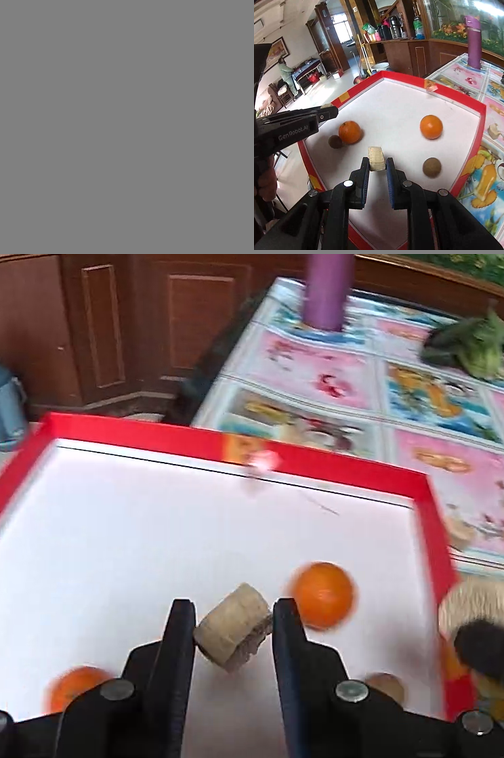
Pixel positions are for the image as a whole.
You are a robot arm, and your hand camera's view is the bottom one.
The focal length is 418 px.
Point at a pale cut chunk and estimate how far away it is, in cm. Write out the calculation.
Pixel: (234, 628)
Edges: (206, 657), (266, 601)
Apparent size = sqrt((266 - 206)^2 + (657 - 601)^2) = 82 px
Real size: about 2.3 cm
Depth = focal length * real size / apparent size = 418 * 2.3 / 82 = 11.7 cm
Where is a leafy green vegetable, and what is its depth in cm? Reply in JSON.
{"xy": [473, 343], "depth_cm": 42.1}
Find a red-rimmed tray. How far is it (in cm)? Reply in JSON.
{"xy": [127, 433], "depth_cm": 27.2}
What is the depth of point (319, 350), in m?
0.46
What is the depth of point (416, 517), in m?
0.26
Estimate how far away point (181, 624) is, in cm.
10.5
